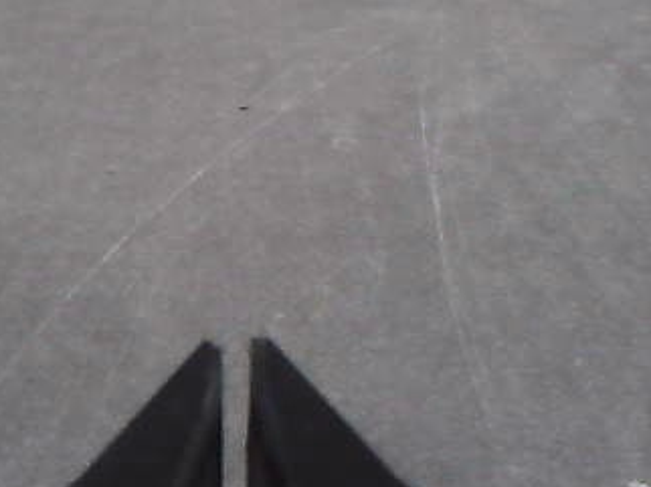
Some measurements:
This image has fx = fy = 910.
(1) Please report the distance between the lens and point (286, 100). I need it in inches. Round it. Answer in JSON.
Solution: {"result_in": 19}
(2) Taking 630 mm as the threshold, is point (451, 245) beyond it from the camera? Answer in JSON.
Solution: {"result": false}
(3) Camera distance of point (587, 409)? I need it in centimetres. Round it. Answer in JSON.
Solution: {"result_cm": 32}
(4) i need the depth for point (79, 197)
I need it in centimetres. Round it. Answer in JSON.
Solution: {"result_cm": 38}
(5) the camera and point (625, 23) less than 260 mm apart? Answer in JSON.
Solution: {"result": false}
